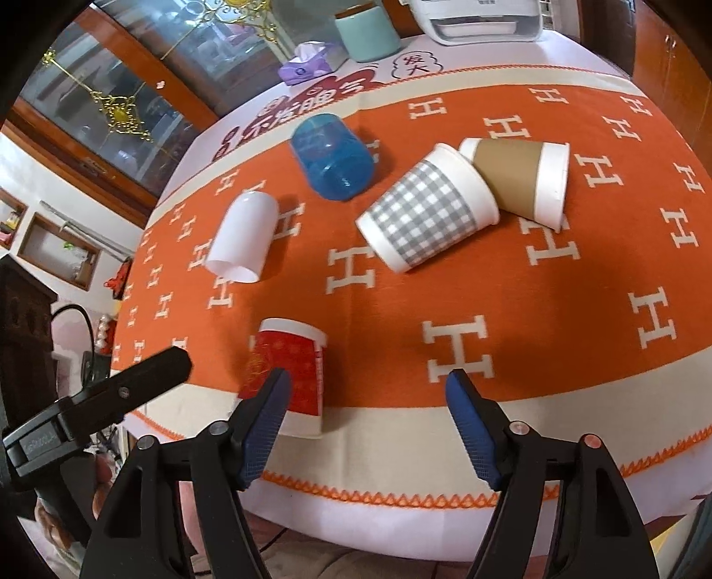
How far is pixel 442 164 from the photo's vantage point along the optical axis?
16.2 cm

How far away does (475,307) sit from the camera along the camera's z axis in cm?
19.5

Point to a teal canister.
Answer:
(366, 28)

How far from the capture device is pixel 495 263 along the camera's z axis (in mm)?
199

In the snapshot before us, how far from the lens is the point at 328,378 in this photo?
0.725 feet

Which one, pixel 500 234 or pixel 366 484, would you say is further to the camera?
pixel 500 234

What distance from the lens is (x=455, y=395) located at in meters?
0.108

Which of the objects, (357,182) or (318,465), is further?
(357,182)

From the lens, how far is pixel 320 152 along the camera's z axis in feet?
0.792

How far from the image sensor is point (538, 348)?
16.7 centimetres

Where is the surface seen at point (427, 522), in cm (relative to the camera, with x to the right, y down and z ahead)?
(4.5, 16.2, 15.4)

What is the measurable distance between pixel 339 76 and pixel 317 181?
0.401 m

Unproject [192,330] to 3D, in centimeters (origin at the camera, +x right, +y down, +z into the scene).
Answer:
(-23.7, 3.2, 31.5)

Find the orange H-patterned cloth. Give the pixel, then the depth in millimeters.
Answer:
[578,311], 161 millimeters

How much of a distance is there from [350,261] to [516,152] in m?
0.171

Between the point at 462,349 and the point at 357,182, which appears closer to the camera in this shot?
the point at 462,349

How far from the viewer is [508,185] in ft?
0.535

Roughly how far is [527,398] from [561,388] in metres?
0.028

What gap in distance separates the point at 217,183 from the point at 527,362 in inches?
21.80
